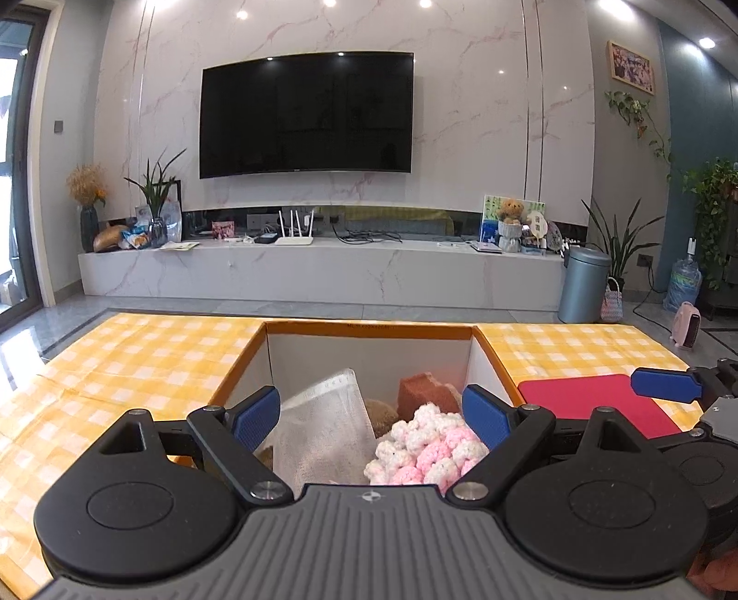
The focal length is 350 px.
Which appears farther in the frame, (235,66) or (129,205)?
(129,205)

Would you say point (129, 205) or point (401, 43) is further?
point (129, 205)

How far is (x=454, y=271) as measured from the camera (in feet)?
5.56

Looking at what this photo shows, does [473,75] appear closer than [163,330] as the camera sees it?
No

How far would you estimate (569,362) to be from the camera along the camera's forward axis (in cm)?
48.1

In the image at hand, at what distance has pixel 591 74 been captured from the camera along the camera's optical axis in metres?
1.44

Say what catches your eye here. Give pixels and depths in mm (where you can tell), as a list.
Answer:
- mesh bag (323, 429)
- box (369, 326): 332 mm

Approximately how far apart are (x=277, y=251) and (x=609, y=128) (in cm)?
215.8

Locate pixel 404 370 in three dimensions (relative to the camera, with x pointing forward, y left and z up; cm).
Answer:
(34.5, -3.3, -6.3)

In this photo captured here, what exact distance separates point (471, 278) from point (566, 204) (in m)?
0.81

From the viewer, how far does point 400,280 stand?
67.83 inches

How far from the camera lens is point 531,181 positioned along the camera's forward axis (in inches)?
68.31

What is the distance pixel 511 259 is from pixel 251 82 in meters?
1.67

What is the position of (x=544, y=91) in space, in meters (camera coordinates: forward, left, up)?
(1.525, -1.002, 1.253)

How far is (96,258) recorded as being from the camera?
1.71 metres

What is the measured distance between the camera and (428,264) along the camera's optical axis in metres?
1.69

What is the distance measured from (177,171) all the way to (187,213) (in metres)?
0.28

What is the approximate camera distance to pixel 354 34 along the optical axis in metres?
1.46
